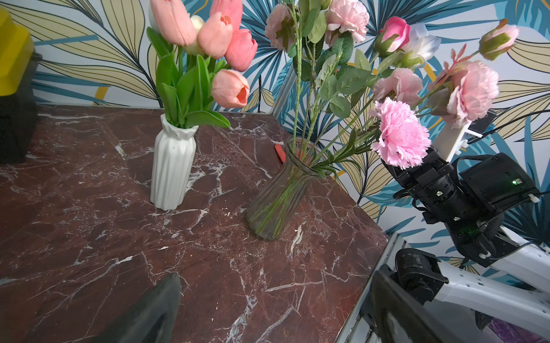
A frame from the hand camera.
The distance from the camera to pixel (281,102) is 0.977 m.
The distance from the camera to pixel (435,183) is 0.305 m.
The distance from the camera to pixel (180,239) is 0.359 m.
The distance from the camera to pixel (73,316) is 0.239 m.
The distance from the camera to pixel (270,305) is 0.352 m.
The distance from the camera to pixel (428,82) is 0.598 m.
